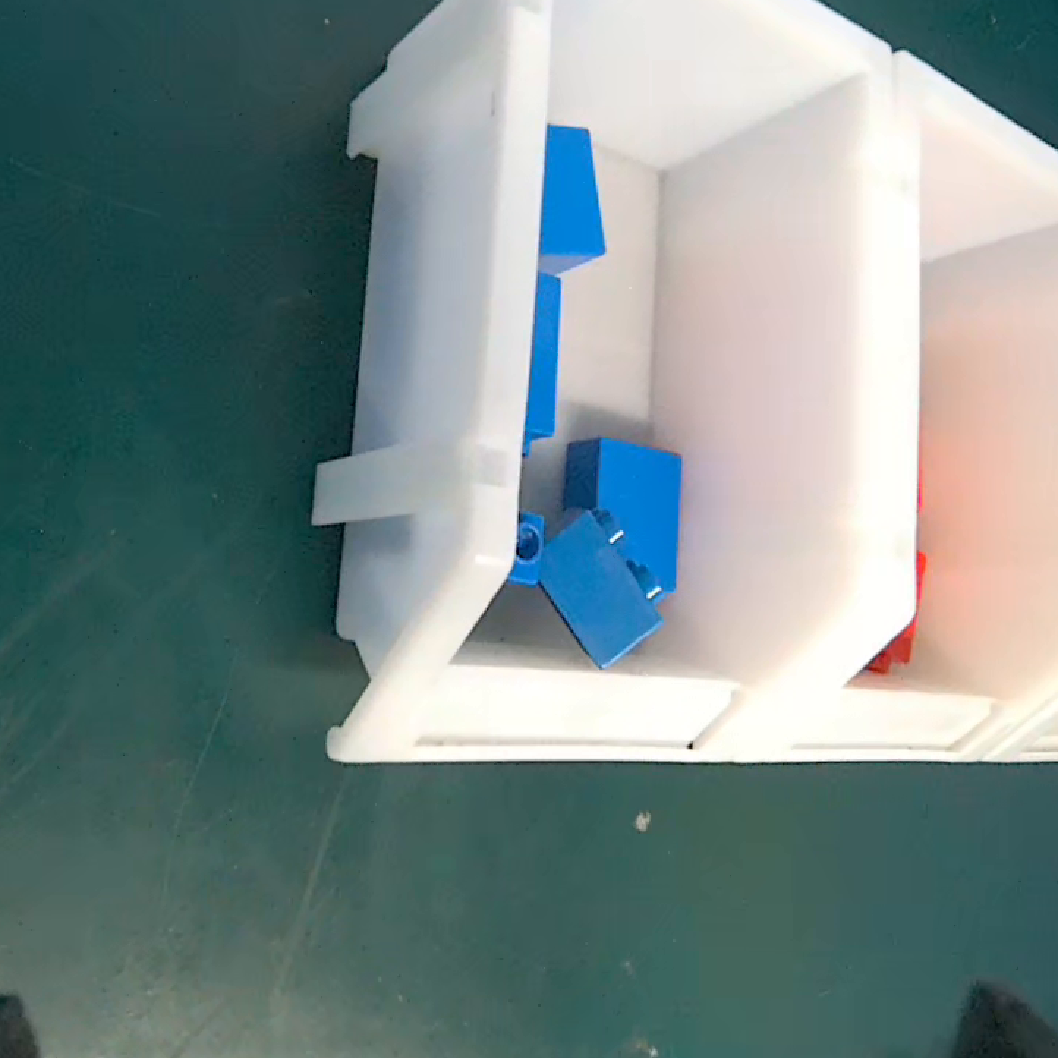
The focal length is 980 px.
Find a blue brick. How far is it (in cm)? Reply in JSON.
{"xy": [575, 239], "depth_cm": 25.3}
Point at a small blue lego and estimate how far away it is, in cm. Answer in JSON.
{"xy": [594, 581], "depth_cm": 23.8}
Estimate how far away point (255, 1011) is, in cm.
22.6
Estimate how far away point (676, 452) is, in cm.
28.8
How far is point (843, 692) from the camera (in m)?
0.282
